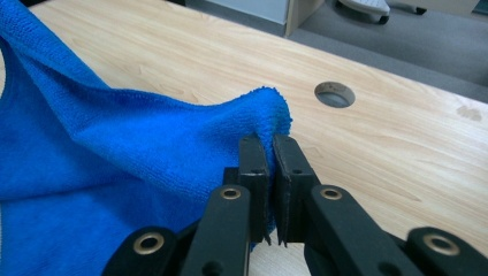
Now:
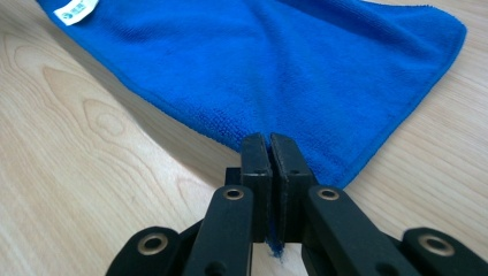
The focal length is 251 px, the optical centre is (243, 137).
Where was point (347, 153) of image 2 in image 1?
out of view
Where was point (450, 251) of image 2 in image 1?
on the gripper
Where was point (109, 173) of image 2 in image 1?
out of view
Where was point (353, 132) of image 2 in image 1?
out of view
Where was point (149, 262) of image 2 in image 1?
on the gripper
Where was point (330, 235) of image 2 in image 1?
on the gripper
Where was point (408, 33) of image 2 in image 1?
hidden
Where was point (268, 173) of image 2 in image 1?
on the gripper
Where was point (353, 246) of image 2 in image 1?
on the gripper
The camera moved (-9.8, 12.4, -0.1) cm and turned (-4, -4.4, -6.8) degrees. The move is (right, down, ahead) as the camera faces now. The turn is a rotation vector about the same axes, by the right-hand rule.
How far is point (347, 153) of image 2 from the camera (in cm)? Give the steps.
Match in image 1: out of view, so can't triangulate
Depth ≈ 14.8 cm
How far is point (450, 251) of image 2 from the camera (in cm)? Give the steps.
Match in image 1: it moves with the camera, so can't triangulate
Depth ≈ 5.3 cm
